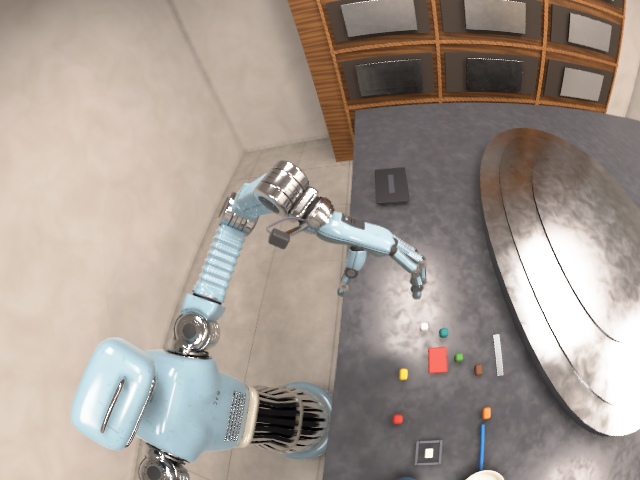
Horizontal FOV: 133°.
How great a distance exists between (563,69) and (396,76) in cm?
166.0

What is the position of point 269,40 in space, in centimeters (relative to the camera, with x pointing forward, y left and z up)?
(231.1, 52.4, 206.9)

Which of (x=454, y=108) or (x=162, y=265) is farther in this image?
(x=162, y=265)

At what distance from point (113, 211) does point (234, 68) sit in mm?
2038

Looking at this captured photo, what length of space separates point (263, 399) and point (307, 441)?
0.451 meters

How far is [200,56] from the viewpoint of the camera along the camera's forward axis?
245.4cm

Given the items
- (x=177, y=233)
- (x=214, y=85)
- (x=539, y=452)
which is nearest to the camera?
(x=539, y=452)

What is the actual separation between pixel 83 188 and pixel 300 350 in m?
1.898

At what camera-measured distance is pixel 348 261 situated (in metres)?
0.442

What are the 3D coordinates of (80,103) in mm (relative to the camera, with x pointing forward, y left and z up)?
(1260, 1700, 969)

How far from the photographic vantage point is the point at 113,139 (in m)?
1.611

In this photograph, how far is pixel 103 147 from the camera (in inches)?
60.15

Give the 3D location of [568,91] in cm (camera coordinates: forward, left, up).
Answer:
(157.5, -235.0, 140.5)

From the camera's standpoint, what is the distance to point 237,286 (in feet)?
7.316

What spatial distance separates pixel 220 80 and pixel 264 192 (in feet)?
10.267

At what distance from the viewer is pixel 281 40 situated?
2307 mm

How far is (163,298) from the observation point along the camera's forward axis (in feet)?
6.951

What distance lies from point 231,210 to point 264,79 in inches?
107.93

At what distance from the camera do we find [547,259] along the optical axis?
704 millimetres

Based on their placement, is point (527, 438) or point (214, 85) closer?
point (527, 438)

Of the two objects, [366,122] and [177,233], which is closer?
[366,122]

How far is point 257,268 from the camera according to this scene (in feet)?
7.525

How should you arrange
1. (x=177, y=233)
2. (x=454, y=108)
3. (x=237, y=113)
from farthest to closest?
(x=237, y=113)
(x=177, y=233)
(x=454, y=108)
